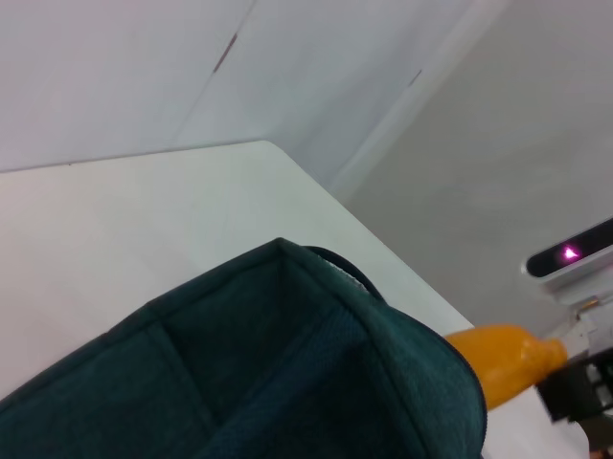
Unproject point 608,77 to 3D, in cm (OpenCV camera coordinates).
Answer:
(69.4, -34.9, 132.8)

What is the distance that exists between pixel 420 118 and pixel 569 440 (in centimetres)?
94.3

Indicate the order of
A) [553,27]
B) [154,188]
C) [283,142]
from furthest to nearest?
1. [553,27]
2. [283,142]
3. [154,188]

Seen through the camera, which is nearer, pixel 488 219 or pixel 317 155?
pixel 317 155

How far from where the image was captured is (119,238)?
480 mm

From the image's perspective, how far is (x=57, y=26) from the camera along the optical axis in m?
0.38

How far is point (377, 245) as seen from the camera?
0.80 metres

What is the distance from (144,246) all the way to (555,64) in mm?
1187

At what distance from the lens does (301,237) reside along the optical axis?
0.68m

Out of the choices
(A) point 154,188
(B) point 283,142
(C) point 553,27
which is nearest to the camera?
(A) point 154,188

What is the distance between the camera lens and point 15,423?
312mm

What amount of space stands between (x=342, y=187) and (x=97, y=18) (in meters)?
1.09

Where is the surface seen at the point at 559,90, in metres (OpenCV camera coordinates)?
(0.601, -0.330, 1.366)

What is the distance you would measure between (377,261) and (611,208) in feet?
3.03

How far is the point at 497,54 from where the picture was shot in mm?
1386

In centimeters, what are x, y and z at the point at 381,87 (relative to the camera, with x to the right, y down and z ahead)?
(14.5, -25.9, 104.7)

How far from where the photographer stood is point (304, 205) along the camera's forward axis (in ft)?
2.46

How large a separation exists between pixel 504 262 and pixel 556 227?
6.04 inches

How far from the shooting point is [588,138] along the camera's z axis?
138.0 centimetres

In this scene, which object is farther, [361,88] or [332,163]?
[332,163]

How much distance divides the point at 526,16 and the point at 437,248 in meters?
0.60

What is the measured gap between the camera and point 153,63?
1.586 feet

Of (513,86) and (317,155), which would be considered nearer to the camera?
(317,155)
